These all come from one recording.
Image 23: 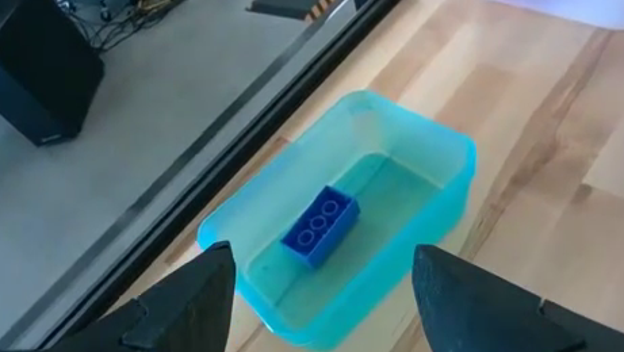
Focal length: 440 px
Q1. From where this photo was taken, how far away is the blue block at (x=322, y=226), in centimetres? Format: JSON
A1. {"result_cm": 34.9}

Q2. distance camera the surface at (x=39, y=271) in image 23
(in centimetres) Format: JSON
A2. {"result_cm": 170.3}

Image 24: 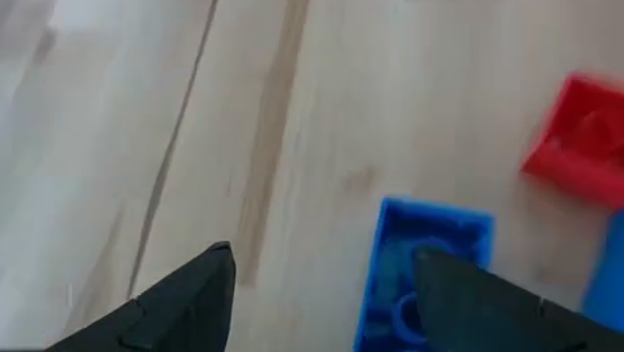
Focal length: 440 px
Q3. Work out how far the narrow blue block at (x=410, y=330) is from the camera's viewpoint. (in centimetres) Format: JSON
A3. {"result_cm": 11.9}

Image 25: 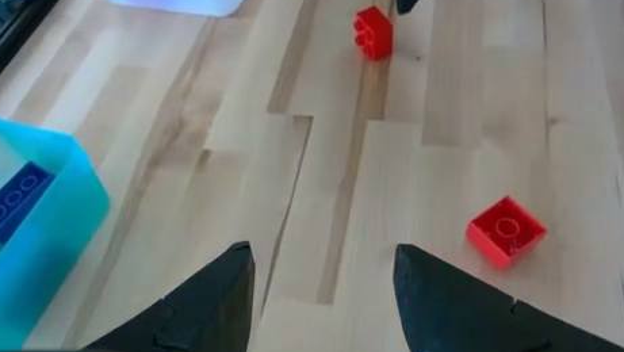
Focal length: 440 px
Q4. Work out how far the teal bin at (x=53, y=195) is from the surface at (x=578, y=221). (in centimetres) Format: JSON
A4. {"result_cm": 34.0}

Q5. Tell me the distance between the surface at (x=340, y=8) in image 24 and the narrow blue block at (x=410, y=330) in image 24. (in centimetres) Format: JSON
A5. {"result_cm": 14.0}

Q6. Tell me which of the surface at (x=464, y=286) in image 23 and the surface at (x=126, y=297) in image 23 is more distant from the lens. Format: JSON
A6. {"result": "surface at (x=126, y=297) in image 23"}

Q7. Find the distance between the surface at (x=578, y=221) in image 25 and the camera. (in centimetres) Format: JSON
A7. {"result_cm": 28.9}

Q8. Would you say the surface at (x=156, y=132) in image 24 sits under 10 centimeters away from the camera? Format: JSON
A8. {"result": false}

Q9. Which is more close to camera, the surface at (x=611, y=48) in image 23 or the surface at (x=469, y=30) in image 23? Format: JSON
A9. {"result": "surface at (x=611, y=48) in image 23"}

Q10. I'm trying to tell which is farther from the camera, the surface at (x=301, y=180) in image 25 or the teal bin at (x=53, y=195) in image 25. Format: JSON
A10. {"result": "surface at (x=301, y=180) in image 25"}

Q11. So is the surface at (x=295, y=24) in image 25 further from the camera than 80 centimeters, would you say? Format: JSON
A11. {"result": false}

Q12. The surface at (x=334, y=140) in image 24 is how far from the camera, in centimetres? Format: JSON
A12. {"result_cm": 16.9}

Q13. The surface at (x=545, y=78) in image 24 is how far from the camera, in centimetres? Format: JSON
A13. {"result_cm": 17.1}

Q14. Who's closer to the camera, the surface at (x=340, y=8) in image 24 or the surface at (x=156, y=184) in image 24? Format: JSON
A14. {"result": "surface at (x=156, y=184) in image 24"}

